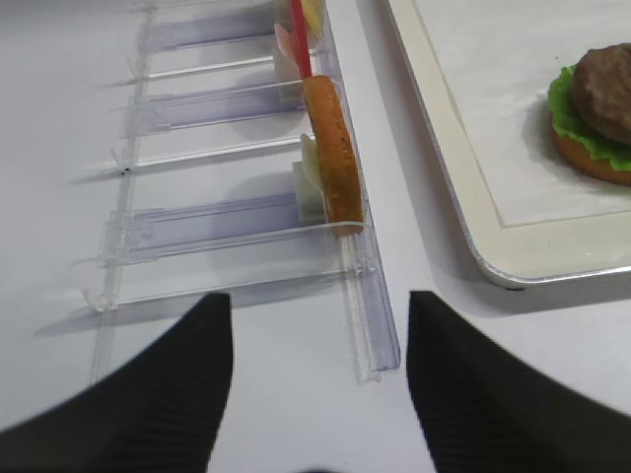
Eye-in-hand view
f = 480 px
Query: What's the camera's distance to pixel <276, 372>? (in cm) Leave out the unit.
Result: 28.0
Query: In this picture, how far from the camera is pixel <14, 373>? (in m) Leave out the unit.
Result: 0.296
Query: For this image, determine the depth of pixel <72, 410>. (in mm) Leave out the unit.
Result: 69
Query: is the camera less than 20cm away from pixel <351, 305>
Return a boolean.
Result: False
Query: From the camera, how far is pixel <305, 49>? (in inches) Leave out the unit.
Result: 14.2
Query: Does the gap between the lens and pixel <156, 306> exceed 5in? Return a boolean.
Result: True
